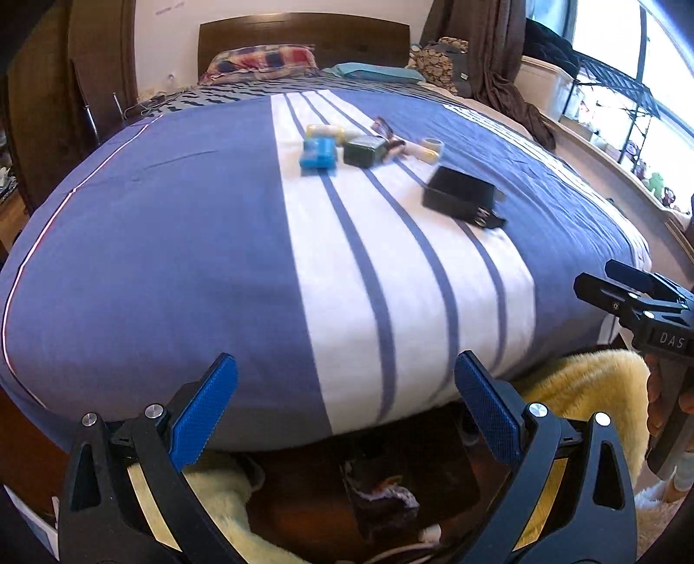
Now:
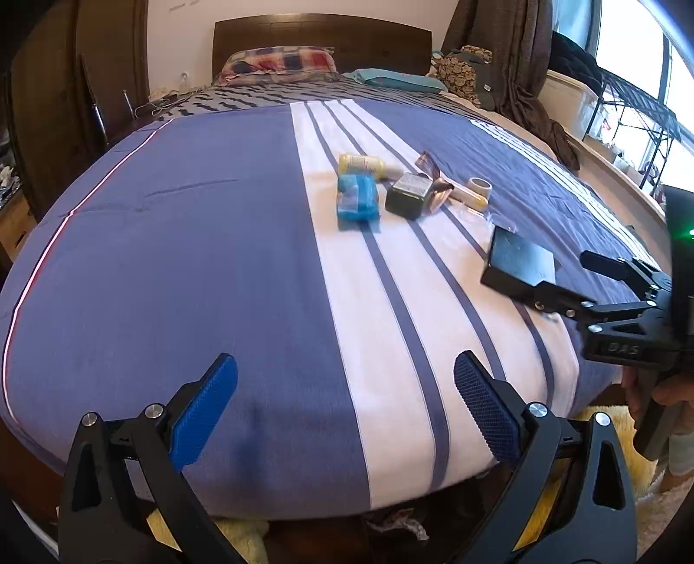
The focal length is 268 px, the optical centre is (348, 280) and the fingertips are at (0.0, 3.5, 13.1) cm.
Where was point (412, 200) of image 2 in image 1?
[364, 151]
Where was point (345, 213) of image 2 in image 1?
[305, 161]
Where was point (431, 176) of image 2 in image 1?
[385, 137]
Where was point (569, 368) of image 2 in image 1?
[520, 278]
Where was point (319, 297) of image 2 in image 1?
[281, 227]
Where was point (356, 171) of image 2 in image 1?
[320, 136]
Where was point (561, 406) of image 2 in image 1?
[519, 321]
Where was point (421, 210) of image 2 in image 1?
[374, 160]
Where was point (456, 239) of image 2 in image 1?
[404, 179]
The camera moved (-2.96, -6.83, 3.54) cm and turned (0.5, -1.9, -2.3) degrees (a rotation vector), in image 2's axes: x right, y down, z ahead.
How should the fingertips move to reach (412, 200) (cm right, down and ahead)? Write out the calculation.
Match in image 1: (364, 151)
Lens distortion: too large to triangulate
Depth by eye ≈ 25.8 cm
Right of the camera ≈ 6.5 cm
Down from the camera ≈ -8.1 cm
From the fingertips = (right, down, depth) − fingertips = (6.5, -8.1, 25.8) − (0.0, 3.5, 13.1) = (6.5, -11.6, 12.7) cm
Between the fingers? no
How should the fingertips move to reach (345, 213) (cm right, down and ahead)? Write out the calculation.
Match in image 1: (305, 161)
Lens distortion: too large to triangulate
Depth by eye ≈ 24.4 cm
Right of the camera = (x − centre x) × depth ÷ focal length = (345 − 348) × 24.4 ÷ 268 = -0.3 cm
Down from the camera = (y − centre y) × depth ÷ focal length = (213 − 280) × 24.4 ÷ 268 = -6.1 cm
From the fingertips = (right, down, depth) − fingertips = (-0.3, -6.1, 24.4) − (0.0, 3.5, 13.1) = (-0.3, -9.6, 11.3) cm
Between the fingers? no
